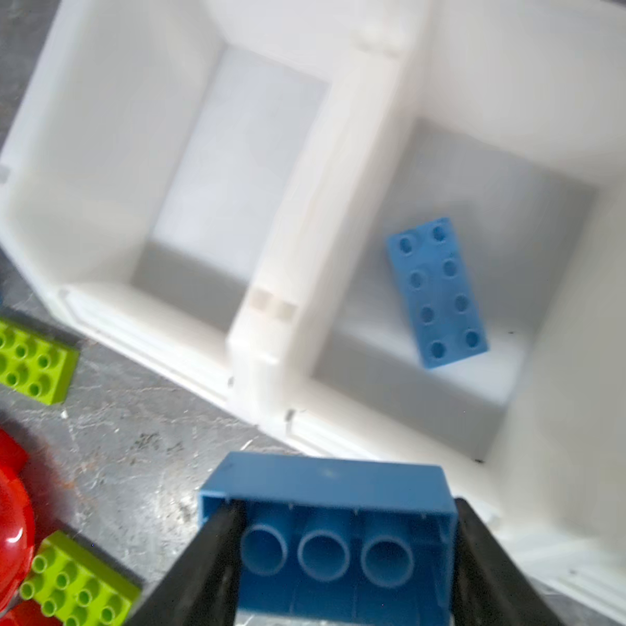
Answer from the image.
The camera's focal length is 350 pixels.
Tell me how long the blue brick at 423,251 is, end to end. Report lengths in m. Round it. 0.06
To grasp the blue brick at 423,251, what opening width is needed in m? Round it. 0.03
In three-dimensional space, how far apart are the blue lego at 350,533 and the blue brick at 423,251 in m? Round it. 0.12
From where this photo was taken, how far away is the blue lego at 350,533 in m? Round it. 0.09
